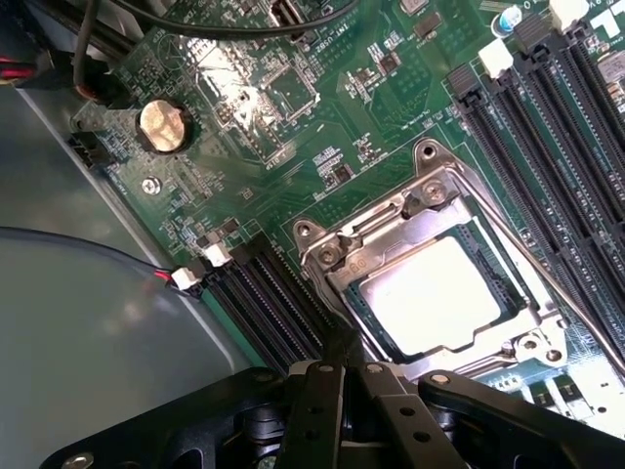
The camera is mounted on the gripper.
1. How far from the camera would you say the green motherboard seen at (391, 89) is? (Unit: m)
0.133m
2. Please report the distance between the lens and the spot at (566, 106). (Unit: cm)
11.9cm
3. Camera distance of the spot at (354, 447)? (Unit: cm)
8.0cm
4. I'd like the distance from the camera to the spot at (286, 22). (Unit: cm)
12.1cm
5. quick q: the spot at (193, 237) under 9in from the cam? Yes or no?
Yes
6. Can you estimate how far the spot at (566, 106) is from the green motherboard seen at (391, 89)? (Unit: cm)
5.5cm
